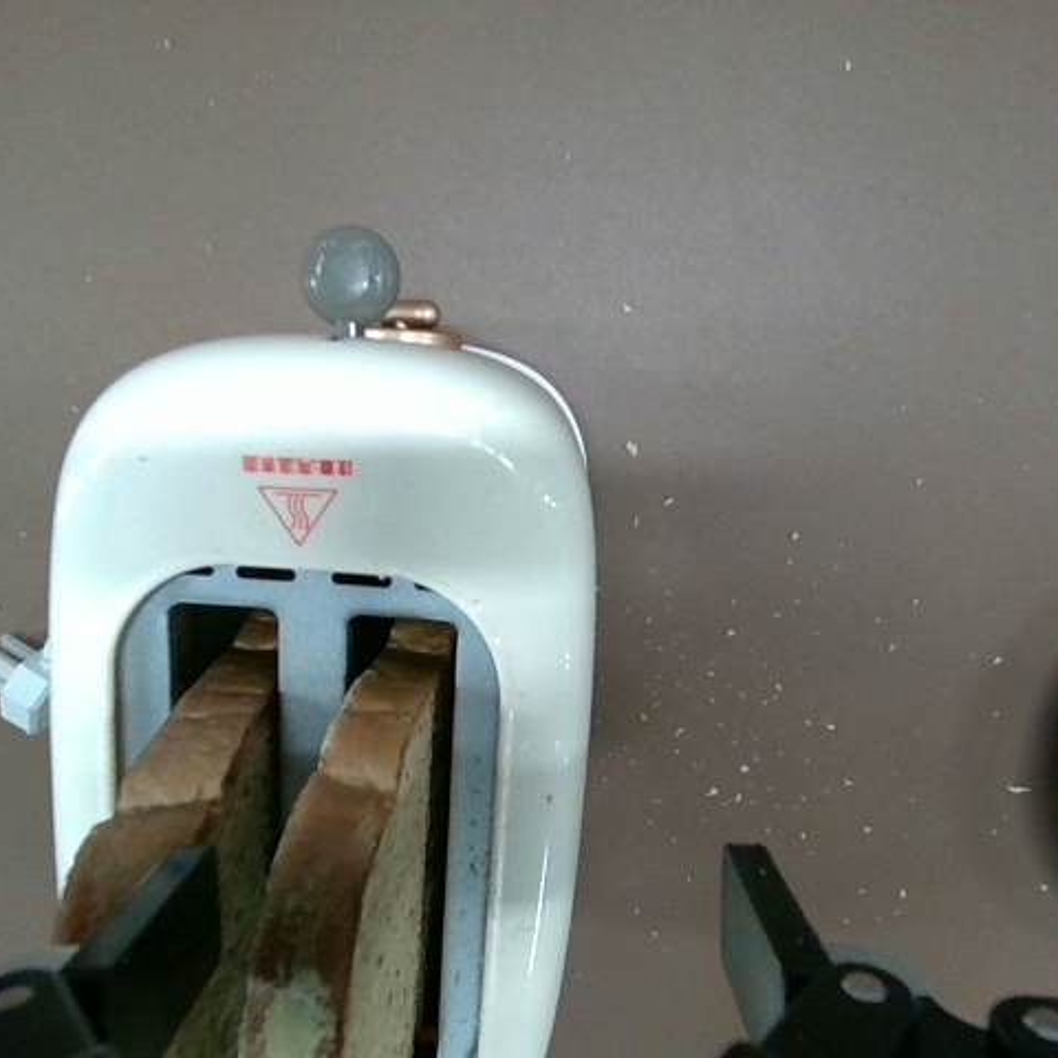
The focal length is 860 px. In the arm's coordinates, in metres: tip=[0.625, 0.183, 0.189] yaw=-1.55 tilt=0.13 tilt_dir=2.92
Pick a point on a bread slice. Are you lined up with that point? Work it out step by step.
Bread slice: at (336, 986)
Spot straight below the gripper: (487, 776)
Offset right in the image: about -0.021 m
Offset up in the image: about -0.005 m
Image right, in the arm's axes = (cos(yaw), sin(yaw)) = (cos(-1.55), sin(-1.55)) = (0.021, -1.000)
Image up, in the arm's axes = (-sin(yaw), cos(yaw)) = (1.000, 0.021)
Move = offset right * image right + offset up * image up = -0.021 * (0.021, -1.000) + (-0.005) * (1.000, 0.021) = (-0.005, 0.021) m
New position = tip + move = (0.625, 0.183) + (-0.005, 0.021) = (0.620, 0.204) m
Length of the move = sqrt((-0.005)^2 + 0.021^2) = 0.022 m
Lined up (within 0.02 m)? 0.022 >= 0.02, so no
